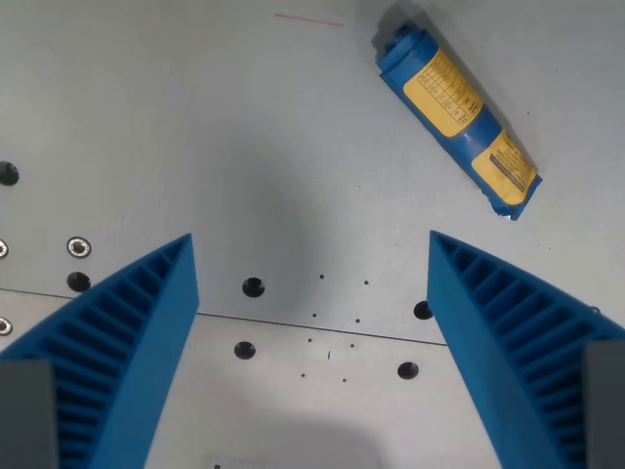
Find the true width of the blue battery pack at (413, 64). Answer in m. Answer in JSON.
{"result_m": 0.037}
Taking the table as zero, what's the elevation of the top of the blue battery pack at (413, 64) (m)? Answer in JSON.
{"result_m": 0.029}
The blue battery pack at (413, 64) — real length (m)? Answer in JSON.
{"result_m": 0.144}
